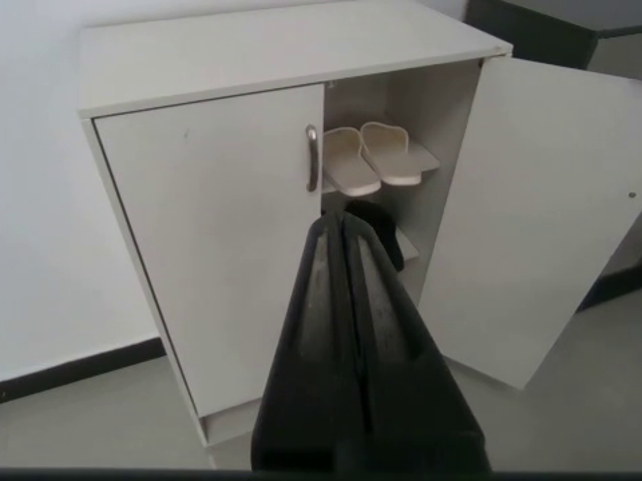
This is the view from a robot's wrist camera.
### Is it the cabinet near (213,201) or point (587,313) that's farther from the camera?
point (587,313)

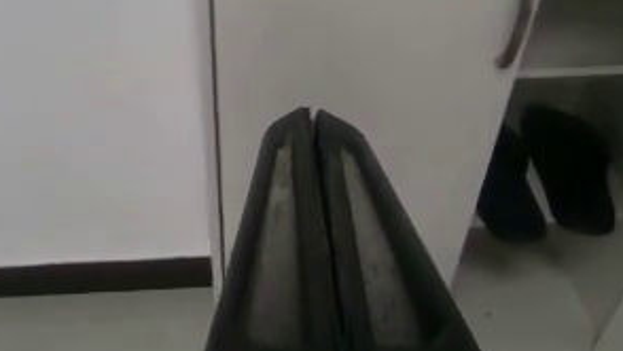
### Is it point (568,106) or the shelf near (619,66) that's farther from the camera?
point (568,106)

